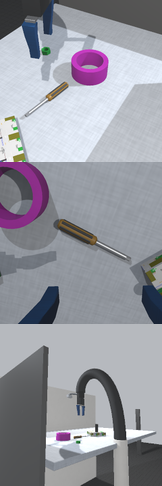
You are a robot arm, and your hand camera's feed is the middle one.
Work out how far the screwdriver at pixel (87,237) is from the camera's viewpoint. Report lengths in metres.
approx. 0.322 m
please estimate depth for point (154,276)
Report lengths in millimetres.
approx. 322 mm
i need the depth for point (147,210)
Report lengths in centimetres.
approx. 32.2 cm
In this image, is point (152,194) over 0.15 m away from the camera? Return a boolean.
true
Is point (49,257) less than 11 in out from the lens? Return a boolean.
false
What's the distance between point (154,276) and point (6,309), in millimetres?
approx. 310 mm
